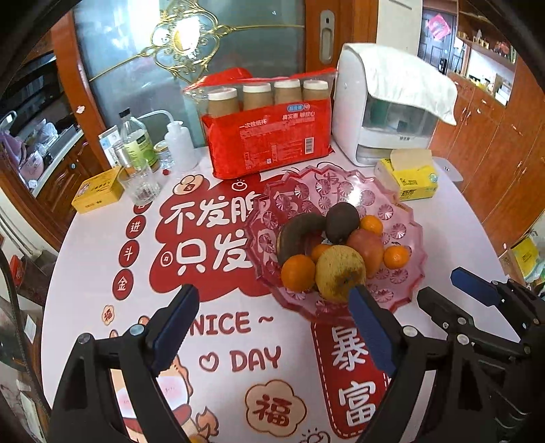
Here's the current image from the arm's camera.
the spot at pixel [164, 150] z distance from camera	18 inches.
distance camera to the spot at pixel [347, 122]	16 inches.
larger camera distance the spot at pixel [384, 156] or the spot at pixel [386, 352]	The spot at pixel [384, 156].
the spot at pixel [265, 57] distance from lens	15 inches.
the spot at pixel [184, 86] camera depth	16 inches.
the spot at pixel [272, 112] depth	14 inches.
